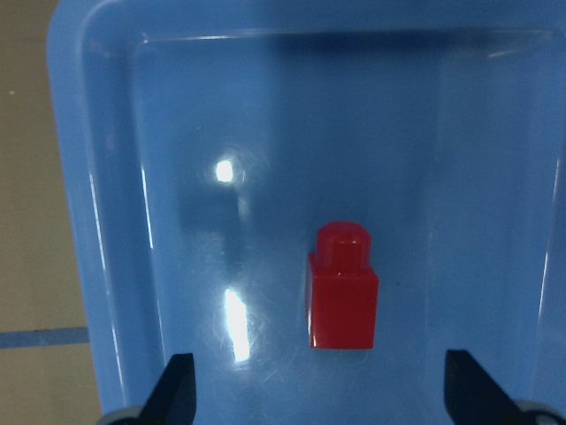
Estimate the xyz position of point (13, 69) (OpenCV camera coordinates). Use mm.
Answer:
(-127, -68, 191)

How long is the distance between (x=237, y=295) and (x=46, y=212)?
10.6 cm

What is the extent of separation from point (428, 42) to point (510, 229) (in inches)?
4.19

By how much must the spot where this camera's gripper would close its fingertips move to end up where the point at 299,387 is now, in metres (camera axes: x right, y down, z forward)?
(-0.004, 0.043, 0.078)

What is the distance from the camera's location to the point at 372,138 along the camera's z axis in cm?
20.5

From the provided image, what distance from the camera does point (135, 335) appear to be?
0.206m

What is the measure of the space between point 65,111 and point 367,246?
0.478ft

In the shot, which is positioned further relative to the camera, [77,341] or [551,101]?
[77,341]

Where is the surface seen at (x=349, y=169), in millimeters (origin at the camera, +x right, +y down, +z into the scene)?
(33, -23, 209)

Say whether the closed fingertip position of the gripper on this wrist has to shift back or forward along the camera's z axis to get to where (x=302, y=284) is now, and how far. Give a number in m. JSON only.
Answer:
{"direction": "forward", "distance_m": 0.063}

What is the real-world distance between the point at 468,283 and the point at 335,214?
84 mm

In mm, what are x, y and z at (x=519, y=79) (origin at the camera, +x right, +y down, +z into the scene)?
(114, -66, 200)

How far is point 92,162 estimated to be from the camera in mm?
176

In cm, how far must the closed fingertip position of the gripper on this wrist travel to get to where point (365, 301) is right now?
4.5

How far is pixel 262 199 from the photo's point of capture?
0.689 feet

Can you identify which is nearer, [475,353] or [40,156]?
[40,156]

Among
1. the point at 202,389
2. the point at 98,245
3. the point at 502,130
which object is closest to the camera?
the point at 98,245

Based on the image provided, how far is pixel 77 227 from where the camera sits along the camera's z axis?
18.1cm

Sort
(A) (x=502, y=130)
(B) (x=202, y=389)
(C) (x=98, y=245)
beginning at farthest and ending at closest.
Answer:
1. (B) (x=202, y=389)
2. (A) (x=502, y=130)
3. (C) (x=98, y=245)

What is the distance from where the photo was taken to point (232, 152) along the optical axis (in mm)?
203

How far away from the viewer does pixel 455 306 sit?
0.228 m

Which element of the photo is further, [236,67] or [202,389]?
[202,389]

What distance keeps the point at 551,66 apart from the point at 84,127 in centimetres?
21.8

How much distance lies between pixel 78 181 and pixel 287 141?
97 mm

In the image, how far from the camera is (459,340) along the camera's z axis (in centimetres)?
23.3

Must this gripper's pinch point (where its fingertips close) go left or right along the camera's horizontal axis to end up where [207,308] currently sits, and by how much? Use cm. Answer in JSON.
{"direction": "left", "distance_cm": 5.5}

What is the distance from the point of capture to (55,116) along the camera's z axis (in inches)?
6.70
